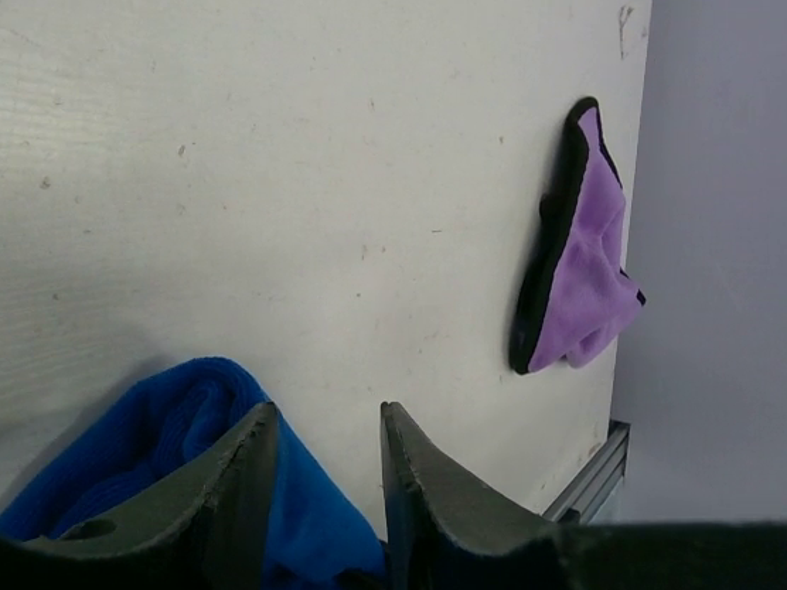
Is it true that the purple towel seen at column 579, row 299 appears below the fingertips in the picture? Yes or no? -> No
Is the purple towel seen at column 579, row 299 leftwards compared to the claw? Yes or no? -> No
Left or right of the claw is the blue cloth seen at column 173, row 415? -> left
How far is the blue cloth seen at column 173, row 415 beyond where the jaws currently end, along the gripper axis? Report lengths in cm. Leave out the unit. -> 1.4
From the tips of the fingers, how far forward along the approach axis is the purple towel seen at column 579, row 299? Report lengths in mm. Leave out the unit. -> 186
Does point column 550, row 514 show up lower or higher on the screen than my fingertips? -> Lower
